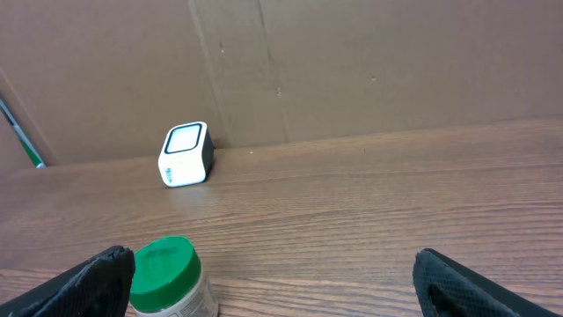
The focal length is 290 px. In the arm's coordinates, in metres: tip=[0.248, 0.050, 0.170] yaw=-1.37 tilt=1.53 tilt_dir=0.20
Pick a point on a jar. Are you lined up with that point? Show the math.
Jar: at (168, 277)
Where the gripper would land if lowered straight down: below the image
Gap right in the image: about -0.115 m
Gap up in the image: about 0.097 m
Image right, in the arm's axes = (cos(yaw), sin(yaw)) = (cos(-1.37), sin(-1.37)) = (0.199, -0.980)
Image up, in the arm's axes = (-sin(yaw), cos(yaw)) = (0.980, 0.199)
Move = gap right * image right + gap up * image up = -0.115 * (0.199, -0.980) + 0.097 * (0.980, 0.199) = (0.072, 0.132) m
Target = tip + move = (0.248, 0.050) + (0.072, 0.132) = (0.320, 0.182) m
Length of the move = sqrt(0.072^2 + 0.132^2) = 0.150 m
Lined up (within 0.02 m)? 0.150 >= 0.02, so no
